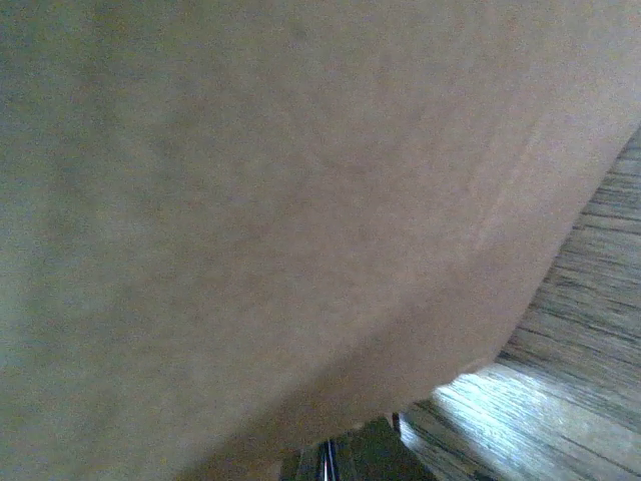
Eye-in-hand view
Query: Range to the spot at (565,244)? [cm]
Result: 7.5 cm
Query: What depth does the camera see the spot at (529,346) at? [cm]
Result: 7.8 cm
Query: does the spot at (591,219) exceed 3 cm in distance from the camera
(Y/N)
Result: Y
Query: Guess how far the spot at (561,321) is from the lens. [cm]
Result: 7.5 cm
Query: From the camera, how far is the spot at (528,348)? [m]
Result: 0.078 m
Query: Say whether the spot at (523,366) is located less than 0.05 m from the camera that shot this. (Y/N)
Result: N
